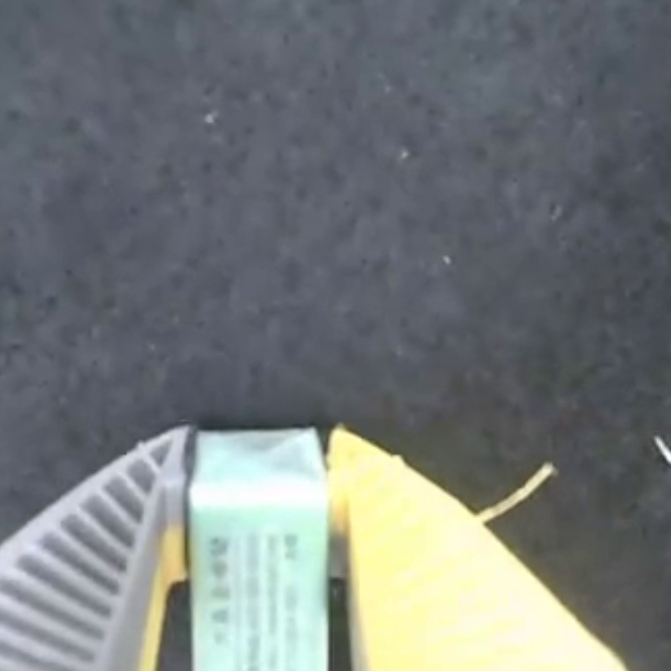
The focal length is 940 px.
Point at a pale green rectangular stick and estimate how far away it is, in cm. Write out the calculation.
Position in the image: (256, 622)
Opposite edges: (191, 611), (328, 607)
Size in pixels = sqrt((328 - 191)^2 + (611 - 607)^2) = 137 px
True size: about 1.8 cm
Depth = focal length * true size / size in pixels = 940 * 1.8 / 137 = 12.4 cm
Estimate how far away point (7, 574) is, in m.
0.101
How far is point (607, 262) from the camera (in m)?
0.154
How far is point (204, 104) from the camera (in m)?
0.140
